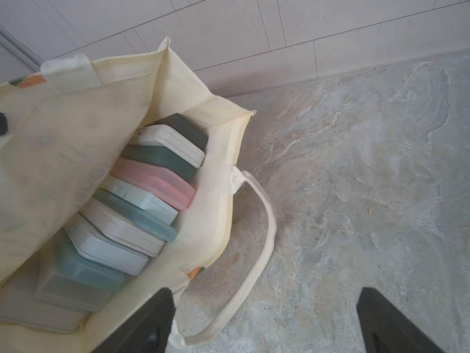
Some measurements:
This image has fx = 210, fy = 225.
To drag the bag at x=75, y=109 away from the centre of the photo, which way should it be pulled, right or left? left
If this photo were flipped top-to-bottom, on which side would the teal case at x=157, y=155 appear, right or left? left
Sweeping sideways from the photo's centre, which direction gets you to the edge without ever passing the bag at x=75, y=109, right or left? right
